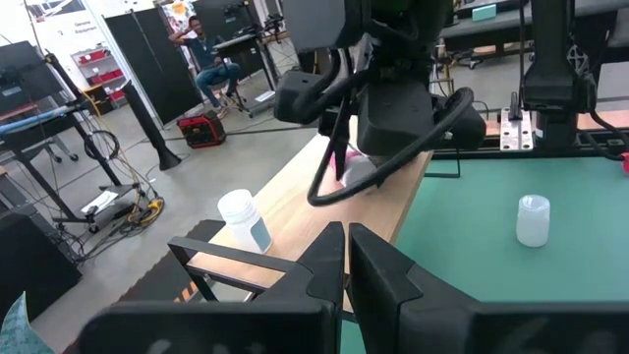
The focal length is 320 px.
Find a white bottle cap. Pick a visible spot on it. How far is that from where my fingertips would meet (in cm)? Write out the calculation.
Where the fingertips would meet: at (346, 235), depth ≈ 11.0 cm
White bottle cap: at (534, 210), depth ≈ 37.9 cm
Ahead = object depth - fingertip depth = 37.9 - 11.0 = 26.9 cm
Right of the fingertips ≈ 25.0 cm
Down from the fingertips ≈ 1.8 cm
Distance = √(ahead² + right² + down²) = √(26.9² + 25.0² + 1.8²) = 36.8 cm
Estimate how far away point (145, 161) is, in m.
3.703
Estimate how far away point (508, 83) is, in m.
2.939
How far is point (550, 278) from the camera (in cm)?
36.0
